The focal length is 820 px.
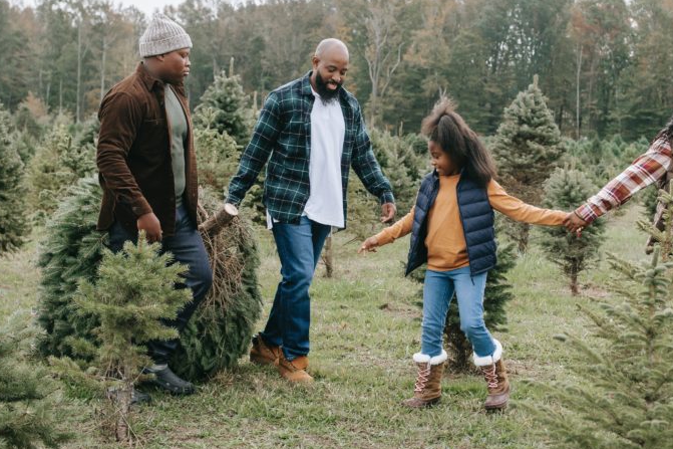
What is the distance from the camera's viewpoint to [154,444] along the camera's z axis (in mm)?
4612

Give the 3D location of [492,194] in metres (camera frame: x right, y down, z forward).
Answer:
(1.00, -0.19, 5.21)

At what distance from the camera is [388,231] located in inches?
210

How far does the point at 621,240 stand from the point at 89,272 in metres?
14.1

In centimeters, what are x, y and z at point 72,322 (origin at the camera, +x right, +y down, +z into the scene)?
(-169, 63, 547)

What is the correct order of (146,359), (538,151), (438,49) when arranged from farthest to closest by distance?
(438,49)
(538,151)
(146,359)

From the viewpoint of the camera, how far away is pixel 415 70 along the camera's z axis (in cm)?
5012

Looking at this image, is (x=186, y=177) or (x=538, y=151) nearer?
(x=186, y=177)

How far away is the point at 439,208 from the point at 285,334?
4.90 ft

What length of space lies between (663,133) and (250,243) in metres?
2.92

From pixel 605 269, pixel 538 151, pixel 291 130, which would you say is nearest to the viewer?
pixel 291 130

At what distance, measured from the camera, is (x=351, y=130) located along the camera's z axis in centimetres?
594

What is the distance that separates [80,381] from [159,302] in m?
0.61

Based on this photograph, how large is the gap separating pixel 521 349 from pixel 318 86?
3.15m

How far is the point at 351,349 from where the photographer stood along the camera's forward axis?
23.8 ft

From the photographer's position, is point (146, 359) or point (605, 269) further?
point (605, 269)

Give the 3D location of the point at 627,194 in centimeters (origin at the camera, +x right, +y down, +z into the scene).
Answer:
(176, -18, 485)

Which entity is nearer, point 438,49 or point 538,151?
point 538,151

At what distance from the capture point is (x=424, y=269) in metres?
6.46

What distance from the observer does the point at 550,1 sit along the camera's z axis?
55.6 m

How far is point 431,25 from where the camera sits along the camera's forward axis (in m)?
50.7

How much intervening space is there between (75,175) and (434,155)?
484 inches

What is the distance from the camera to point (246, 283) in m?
5.96
